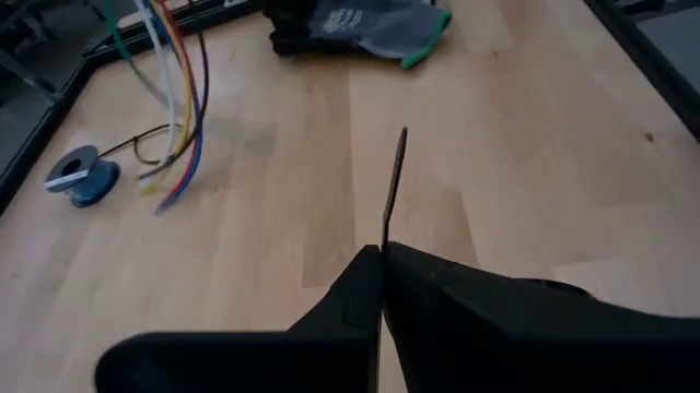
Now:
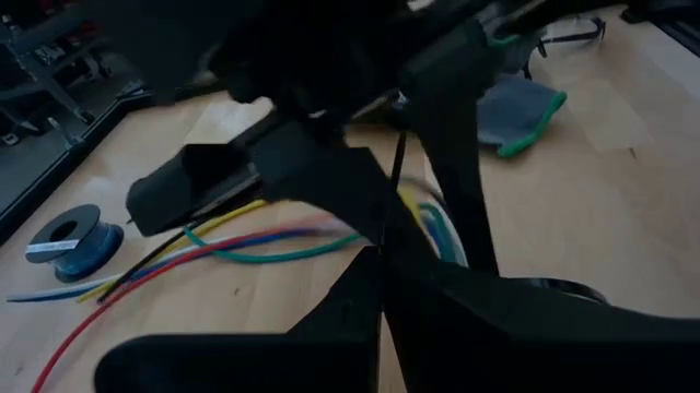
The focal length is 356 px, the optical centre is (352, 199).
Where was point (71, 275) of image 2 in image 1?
[85, 201]
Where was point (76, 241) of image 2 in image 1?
[86, 171]
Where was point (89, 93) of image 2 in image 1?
[41, 56]
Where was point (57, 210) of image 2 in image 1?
[56, 158]
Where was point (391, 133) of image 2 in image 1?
[323, 59]
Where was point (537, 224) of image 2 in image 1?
[422, 114]
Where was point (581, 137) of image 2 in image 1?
[463, 47]
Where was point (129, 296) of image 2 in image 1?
[134, 208]
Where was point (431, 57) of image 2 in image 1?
moved
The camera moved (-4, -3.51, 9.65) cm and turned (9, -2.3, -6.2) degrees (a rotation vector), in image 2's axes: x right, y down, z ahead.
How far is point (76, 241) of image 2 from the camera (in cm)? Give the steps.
Same point in image 1: (86, 171)
Lens distortion: small
With the camera's turn undone = (86, 171) rotated by (-9, 2.3, 6.2) degrees = (111, 200)
Parallax in y = 200 - 241 = -41 px
Pixels from centre = 200 - 199 = 1 px
Depth = (focal length * move down - pixels from centre * move ahead) / parallax = (356 * (-3.51) - 1 * 9.65) / (-41) = (-1249.56 - 9.65) / (-41) = -1259.21 / (-41) = 30.7 cm
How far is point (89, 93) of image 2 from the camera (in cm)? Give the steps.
Same point in image 1: (41, 56)
Lens distortion: small
With the camera's turn undone = (41, 56) rotated by (-9, 2.3, 6.2) degrees = (94, 92)
Parallax in x = 94 - 89 = 5 px, too small to triangulate
Estimated depth: about 331.9 cm
